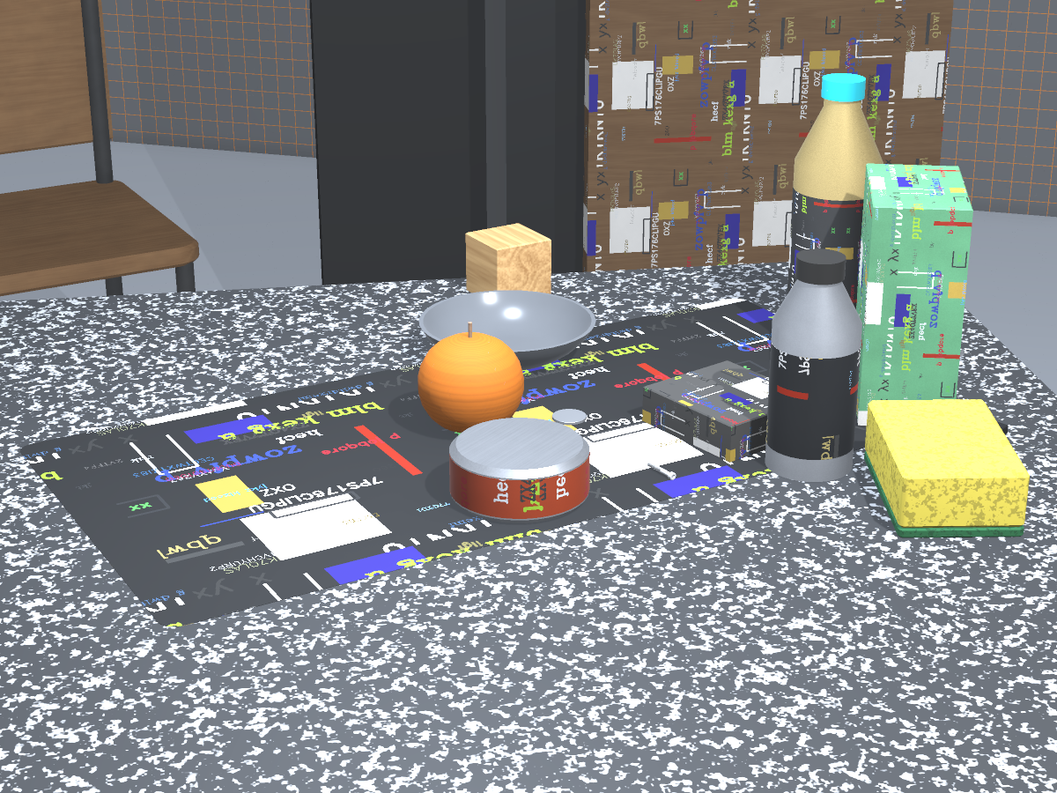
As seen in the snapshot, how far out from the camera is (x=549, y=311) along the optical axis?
1.430 m

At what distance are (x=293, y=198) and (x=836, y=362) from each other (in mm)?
3651

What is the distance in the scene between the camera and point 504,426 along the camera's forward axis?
119.3cm

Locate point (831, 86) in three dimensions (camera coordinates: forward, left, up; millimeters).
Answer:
(1338, -209, 214)

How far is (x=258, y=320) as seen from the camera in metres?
1.466

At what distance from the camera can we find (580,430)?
1.274m

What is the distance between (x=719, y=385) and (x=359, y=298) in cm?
35.4

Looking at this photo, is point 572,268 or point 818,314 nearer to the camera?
point 818,314

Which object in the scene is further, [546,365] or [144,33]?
[144,33]

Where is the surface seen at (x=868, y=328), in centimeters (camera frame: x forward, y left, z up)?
(125.3, -22.0, 4.4)

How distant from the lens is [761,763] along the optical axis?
36.01 inches

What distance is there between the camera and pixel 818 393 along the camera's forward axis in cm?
117.8

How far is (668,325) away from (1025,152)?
3.300 meters

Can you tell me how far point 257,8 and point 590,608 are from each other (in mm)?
4103

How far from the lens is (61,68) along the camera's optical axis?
312.8 centimetres

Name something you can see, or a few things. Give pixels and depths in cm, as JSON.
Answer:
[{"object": "cube", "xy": [508, 260], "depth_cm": 147.8}, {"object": "bottle", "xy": [814, 374], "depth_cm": 117.3}]

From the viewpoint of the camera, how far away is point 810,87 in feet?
9.736

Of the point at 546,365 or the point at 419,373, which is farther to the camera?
the point at 546,365
